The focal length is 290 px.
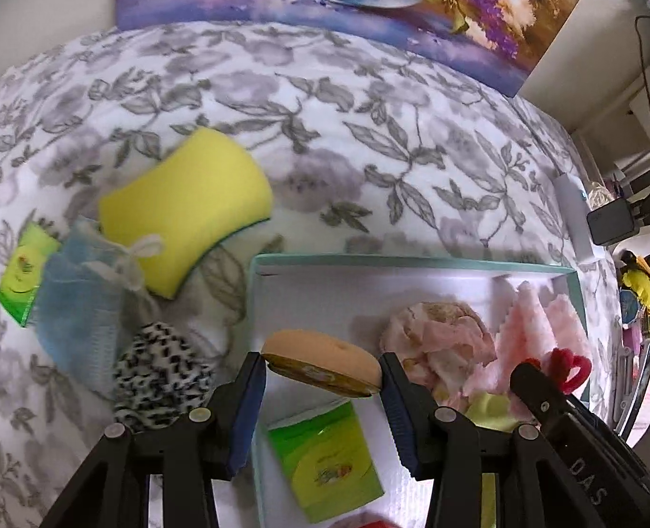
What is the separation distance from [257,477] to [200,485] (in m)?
0.093

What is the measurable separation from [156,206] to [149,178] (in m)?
0.022

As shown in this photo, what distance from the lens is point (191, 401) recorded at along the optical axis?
0.379 ft

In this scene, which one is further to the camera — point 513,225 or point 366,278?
point 513,225

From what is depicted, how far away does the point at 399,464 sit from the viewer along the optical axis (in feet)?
0.493

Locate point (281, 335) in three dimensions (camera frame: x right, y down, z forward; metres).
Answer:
(-0.015, 0.024, 0.097)

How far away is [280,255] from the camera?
0.147m

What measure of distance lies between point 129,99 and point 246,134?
117 millimetres

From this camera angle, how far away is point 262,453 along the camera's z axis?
0.137m

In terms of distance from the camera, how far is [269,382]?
0.152 m

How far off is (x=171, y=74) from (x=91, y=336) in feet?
0.817

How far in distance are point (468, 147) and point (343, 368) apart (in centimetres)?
26.6

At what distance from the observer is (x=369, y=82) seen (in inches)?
10.02

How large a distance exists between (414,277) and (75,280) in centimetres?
19.9

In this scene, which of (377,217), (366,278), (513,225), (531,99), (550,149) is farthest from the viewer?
(531,99)

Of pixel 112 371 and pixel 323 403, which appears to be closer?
pixel 112 371

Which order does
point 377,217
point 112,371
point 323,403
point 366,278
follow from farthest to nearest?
point 377,217 → point 366,278 → point 323,403 → point 112,371

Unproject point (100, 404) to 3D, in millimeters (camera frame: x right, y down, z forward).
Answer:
(-139, 84, 125)

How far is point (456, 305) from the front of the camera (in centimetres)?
17.1

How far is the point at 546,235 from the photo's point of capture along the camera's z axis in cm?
25.1

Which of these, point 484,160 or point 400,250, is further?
point 484,160

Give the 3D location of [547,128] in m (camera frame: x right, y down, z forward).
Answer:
(0.373, -0.236, 0.346)

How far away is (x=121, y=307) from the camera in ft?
0.390
